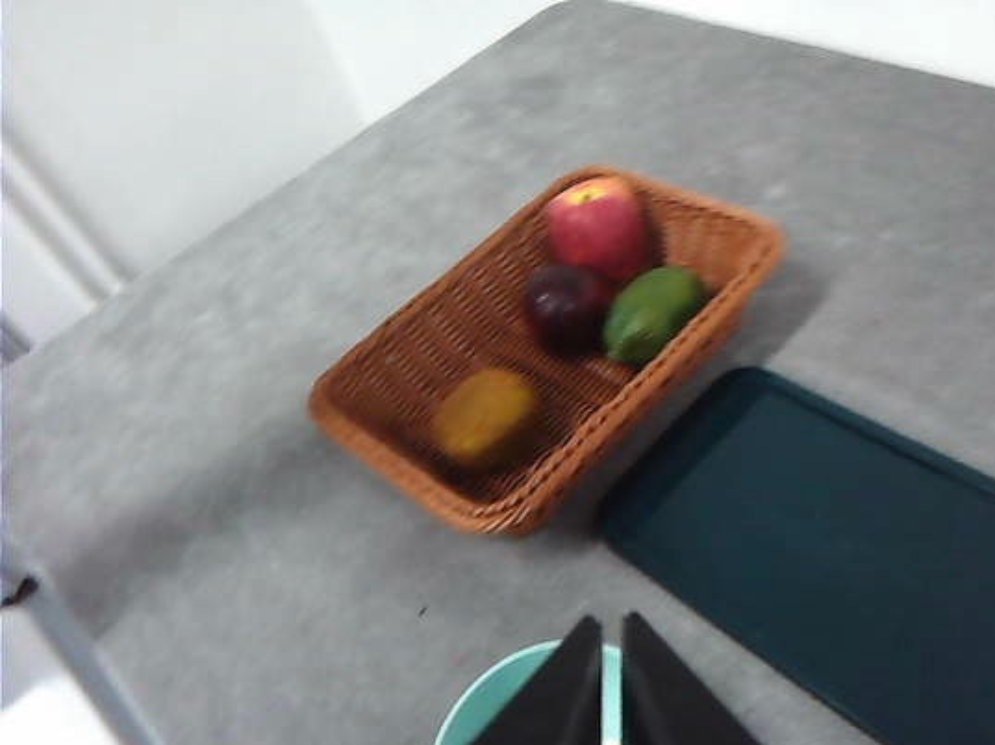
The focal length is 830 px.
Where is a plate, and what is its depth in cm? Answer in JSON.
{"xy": [881, 566], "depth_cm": 45.1}
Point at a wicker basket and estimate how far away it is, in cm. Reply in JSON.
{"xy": [399, 362], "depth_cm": 57.4}
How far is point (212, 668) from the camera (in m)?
0.50
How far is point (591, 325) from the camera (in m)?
0.55
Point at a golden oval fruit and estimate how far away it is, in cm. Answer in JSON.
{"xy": [486, 414], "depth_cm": 50.8}
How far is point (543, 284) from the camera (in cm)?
55.0
